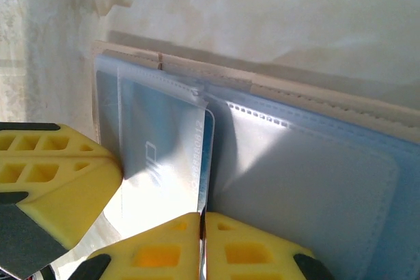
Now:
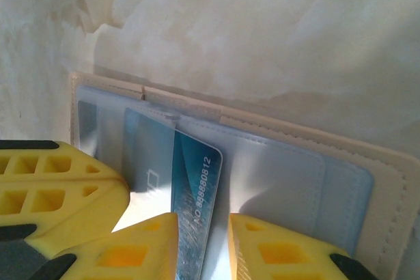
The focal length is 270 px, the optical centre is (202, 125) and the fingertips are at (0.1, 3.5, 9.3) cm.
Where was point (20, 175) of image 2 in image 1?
[22, 151]
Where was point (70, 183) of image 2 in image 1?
[65, 159]
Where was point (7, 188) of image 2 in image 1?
[8, 162]
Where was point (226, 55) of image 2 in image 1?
[227, 19]
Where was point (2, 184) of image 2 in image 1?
[4, 158]
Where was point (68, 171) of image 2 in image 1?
[64, 149]
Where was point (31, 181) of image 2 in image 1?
[30, 156]
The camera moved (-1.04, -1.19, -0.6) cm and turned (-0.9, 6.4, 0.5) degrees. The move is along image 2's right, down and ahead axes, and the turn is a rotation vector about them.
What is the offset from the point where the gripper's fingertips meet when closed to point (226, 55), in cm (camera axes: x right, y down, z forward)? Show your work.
In image 1: (227, 19)
Lens distortion: small
Corrected for the turn = (227, 19) rotated by (0.9, -6.4, -0.5) degrees = (196, 14)
Disparity in y = 14 - 55 = -41 px
Pixels from centre = 14 - 125 = -111 px
Depth = (focal length × move down - pixels from centre × move ahead) / disparity = (270 × (-1.19) - (-111) × (-0.6)) / (-41) = (-321.3 - 66.6) / (-41) = -387.9 / (-41) = 9.5 cm
Right of the camera = (x - centre x) × depth / focal length = (226 - 202) × 9.5 / 270 = 0.8 cm
Down from the camera = (y - centre y) × depth / focal length = (55 - 125) × 9.5 / 270 = -2.5 cm
Offset = (right, down, depth) - fingertips = (0.8, -2.5, 9.5) - (0.1, 3.5, 9.3) = (0.7, -6.0, 0.2) cm
If I closed now, would that point be between the fingertips? no
